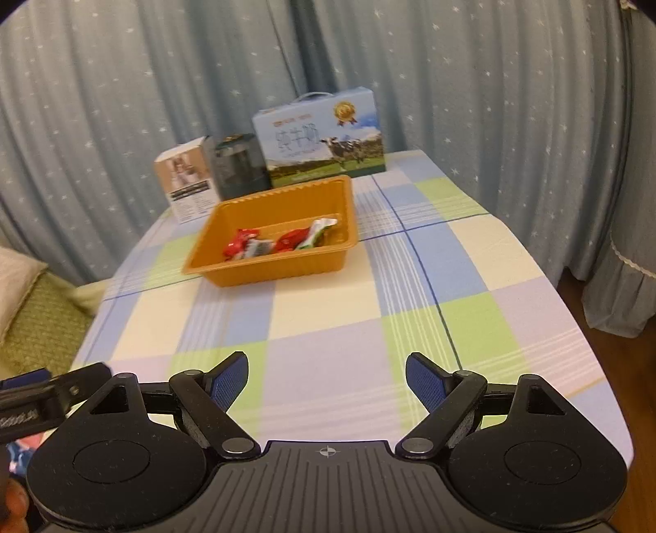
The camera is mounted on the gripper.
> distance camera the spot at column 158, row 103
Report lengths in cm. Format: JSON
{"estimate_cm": 70.4}
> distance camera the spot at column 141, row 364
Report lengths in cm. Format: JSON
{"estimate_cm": 39.5}
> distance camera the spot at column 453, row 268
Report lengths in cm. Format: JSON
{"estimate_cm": 41.3}
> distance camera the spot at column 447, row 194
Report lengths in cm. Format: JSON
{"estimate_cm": 56.2}
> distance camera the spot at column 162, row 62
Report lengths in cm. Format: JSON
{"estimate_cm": 62.6}
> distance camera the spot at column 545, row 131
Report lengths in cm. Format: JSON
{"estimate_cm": 79.4}
